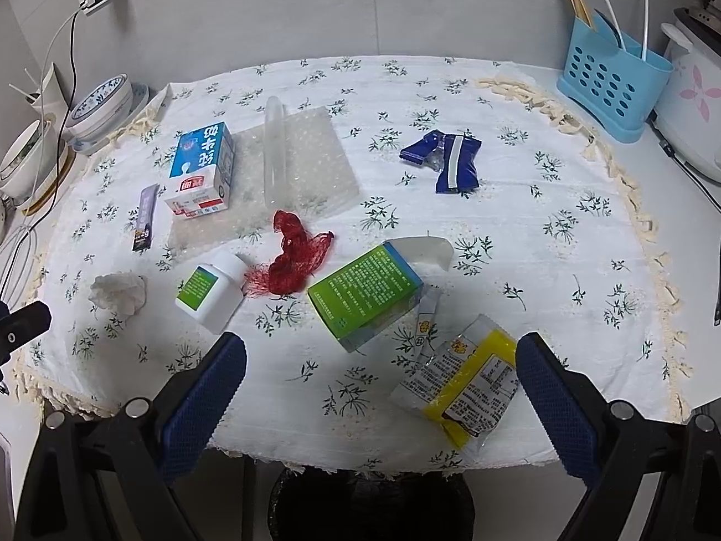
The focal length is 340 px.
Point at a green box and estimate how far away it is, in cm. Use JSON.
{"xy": [364, 296], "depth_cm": 24.1}
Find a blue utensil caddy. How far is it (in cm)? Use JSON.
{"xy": [604, 78], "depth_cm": 36.4}
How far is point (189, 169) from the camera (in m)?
0.329
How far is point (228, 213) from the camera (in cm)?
34.9
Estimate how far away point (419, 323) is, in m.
0.277
